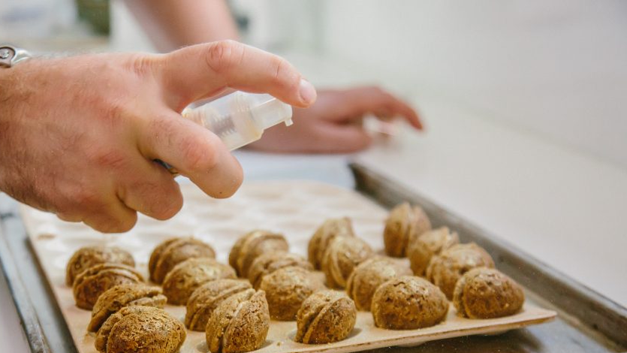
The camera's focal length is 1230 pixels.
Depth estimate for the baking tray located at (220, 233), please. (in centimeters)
71.1 centimeters
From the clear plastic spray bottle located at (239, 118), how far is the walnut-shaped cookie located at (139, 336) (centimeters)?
10.5 centimeters
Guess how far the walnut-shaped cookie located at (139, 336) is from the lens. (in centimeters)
52.5 centimeters
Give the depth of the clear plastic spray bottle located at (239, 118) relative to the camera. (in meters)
0.547 meters
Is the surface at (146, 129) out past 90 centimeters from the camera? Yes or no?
No
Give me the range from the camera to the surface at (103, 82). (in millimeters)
538 millimeters
